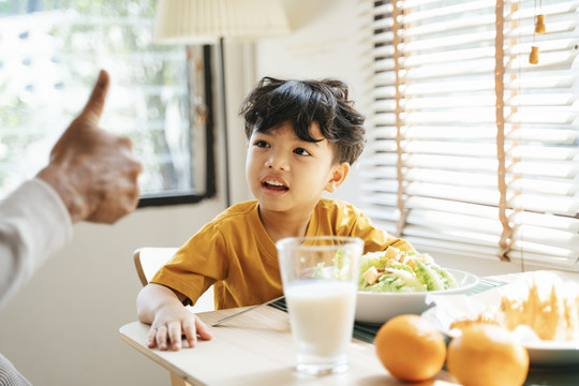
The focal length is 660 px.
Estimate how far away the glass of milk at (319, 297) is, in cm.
84.0
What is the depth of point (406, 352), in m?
0.802
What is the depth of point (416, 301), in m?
1.044
